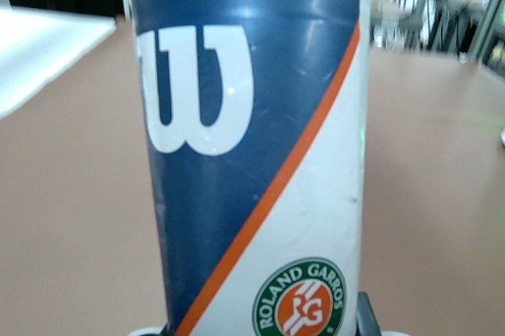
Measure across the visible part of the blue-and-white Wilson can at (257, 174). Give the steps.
Real size: about 5.8 cm
Endpoints: (152, 174), (363, 174)
Apparent size = 363 - 152 = 211 px
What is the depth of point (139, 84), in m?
0.814
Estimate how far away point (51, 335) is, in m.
0.344
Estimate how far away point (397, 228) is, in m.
0.533
